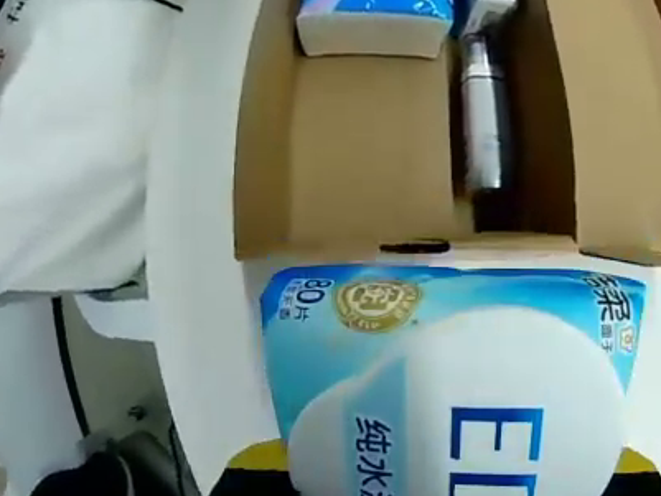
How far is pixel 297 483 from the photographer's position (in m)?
0.07

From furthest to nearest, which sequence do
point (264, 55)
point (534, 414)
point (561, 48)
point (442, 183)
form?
point (442, 183), point (264, 55), point (561, 48), point (534, 414)

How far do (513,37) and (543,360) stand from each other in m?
0.22

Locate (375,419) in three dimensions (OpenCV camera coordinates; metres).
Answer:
(0.007, 0.034, 0.062)

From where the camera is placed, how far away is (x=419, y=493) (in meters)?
0.06

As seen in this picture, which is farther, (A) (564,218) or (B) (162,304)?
(B) (162,304)

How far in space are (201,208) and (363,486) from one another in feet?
0.76

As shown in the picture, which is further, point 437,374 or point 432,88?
point 432,88

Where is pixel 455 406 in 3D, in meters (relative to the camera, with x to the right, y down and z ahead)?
(0.022, 0.029, 0.056)

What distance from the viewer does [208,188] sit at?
0.25 m

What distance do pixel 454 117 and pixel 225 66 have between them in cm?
19.0

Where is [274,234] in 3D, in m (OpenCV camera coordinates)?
(-0.033, -0.008, 0.200)

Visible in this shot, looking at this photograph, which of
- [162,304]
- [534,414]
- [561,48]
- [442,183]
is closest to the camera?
[534,414]

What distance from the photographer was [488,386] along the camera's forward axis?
2.15 inches

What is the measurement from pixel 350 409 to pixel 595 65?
205 mm

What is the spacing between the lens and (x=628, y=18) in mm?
139

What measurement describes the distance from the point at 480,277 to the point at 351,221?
6.19 inches

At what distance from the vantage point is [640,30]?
0.14 m

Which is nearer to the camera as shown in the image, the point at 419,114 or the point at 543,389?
the point at 543,389

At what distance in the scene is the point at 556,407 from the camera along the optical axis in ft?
0.16

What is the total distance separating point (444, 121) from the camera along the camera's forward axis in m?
0.22

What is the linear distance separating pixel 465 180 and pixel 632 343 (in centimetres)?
17.4

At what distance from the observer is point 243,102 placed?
0.15 metres
